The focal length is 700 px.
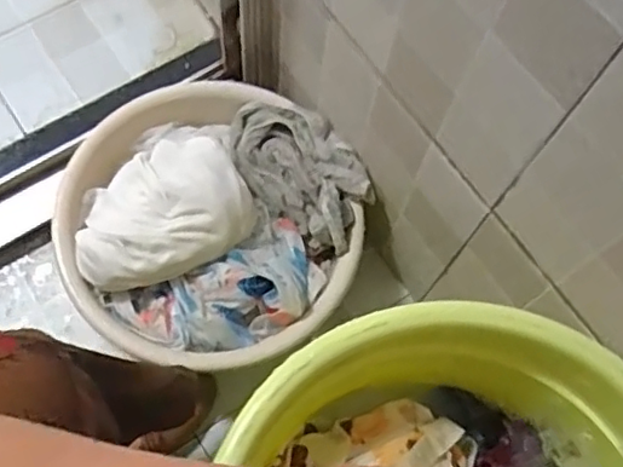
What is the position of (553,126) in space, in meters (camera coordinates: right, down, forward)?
(0.154, -0.068, 0.456)

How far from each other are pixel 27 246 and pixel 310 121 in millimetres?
369

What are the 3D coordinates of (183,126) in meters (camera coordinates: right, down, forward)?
(-0.148, -0.124, 0.810)

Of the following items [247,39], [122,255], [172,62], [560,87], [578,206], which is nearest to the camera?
[560,87]

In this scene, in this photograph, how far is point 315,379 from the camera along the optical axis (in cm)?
52.8

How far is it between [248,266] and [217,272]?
33mm

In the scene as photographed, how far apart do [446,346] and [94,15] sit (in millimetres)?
686

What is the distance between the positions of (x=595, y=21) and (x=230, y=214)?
0.405 metres

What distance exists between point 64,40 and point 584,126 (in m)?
0.719

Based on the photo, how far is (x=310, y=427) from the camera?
1.891 feet

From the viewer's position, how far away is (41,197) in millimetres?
843

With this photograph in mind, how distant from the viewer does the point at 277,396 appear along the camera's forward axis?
18.79 inches

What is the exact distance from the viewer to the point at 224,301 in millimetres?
706

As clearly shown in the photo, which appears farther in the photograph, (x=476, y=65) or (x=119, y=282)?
(x=119, y=282)

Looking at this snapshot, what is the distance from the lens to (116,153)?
0.795 metres

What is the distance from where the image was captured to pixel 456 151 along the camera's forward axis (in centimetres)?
56.7

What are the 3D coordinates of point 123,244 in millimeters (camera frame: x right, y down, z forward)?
(-182, 11, 676)

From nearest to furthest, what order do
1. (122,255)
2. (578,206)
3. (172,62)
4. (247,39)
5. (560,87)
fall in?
(560,87)
(578,206)
(122,255)
(247,39)
(172,62)

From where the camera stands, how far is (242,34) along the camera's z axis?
78.8cm

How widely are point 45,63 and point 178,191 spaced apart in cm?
36.2

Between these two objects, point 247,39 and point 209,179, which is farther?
point 247,39

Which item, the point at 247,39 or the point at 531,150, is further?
the point at 247,39

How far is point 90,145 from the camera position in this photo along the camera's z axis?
0.766m
